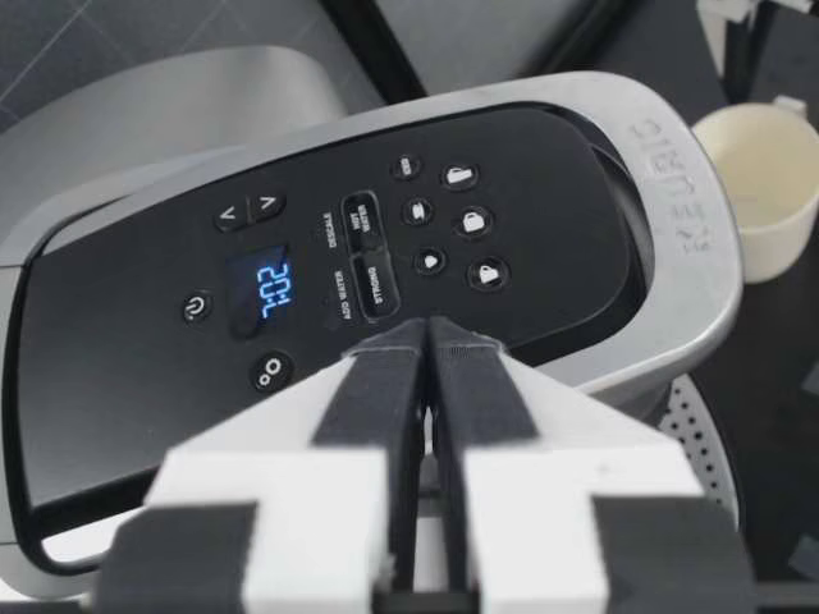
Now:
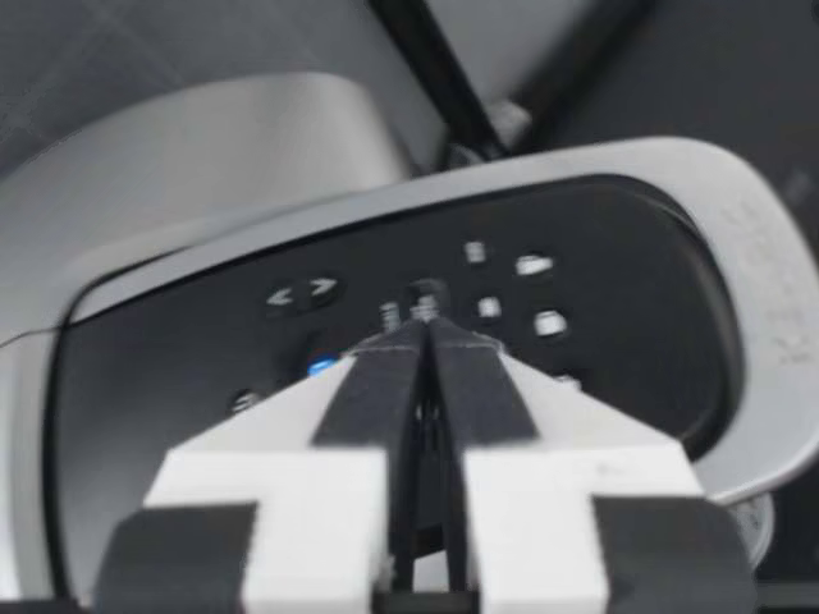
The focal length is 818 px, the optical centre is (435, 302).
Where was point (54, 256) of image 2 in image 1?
[26, 202]
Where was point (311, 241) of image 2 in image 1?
[260, 169]
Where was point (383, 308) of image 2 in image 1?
[325, 217]
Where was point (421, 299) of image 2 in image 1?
[359, 208]
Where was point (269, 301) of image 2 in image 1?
[221, 216]
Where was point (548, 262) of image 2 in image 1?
[471, 173]
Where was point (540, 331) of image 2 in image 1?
[466, 229]
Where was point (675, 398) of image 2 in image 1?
[586, 280]
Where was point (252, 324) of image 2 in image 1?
[203, 240]
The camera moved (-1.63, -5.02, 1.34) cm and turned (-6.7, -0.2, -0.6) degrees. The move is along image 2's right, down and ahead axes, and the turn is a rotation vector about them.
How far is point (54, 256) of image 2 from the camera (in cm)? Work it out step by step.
In image 1: (26, 202)
Lens distortion: small
With the camera's turn undone = (26, 202) rotated by (6.7, 0.2, 0.6) degrees = (22, 99)
Shift in y = 99 − 256 = -157 px
Pixels from centre = 99 − 302 = -203 px
Depth = (focal length × move down − pixels from centre × move ahead) ÷ shift = (818 × (-5.02) − (-203) × 1.34) ÷ (-157) = (-4106.36 − (-272.02)) ÷ (-157) = -3834.34 ÷ (-157) = 24.4 cm
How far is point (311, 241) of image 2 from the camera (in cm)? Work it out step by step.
In image 1: (260, 169)
Lens distortion: small
With the camera's turn undone = (260, 169) rotated by (6.7, 0.2, 0.6) degrees = (260, 67)
Shift in y = 67 − 241 = -174 px
Pixels from centre = 67 − 302 = -235 px
Depth = (focal length × move down − pixels from centre × move ahead) ÷ shift = (818 × (-5.02) − (-235) × 1.34) ÷ (-174) = (-4106.36 − (-314.9)) ÷ (-174) = -3791.46 ÷ (-174) = 21.8 cm
